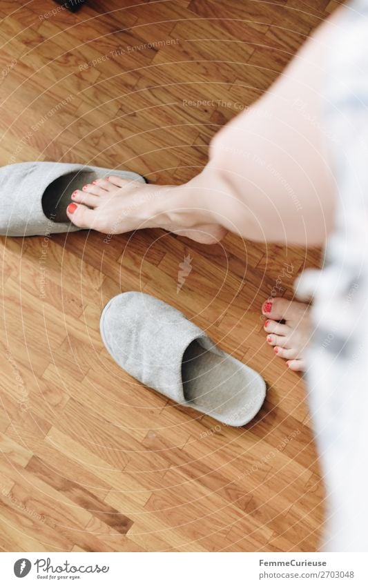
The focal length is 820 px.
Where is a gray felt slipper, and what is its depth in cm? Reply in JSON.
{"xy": [179, 359], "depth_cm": 114.3}
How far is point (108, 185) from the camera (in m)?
1.156
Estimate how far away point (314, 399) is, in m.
1.182
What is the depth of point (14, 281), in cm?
116.4
